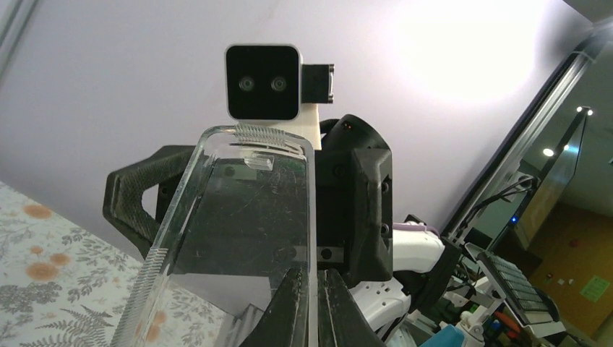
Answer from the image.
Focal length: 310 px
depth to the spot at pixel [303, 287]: 80 millimeters
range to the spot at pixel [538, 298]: 721 millimeters
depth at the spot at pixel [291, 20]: 654 millimeters
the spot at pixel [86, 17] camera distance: 645 millimeters
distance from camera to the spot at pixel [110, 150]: 682 millimeters
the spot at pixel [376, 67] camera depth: 670 millimeters
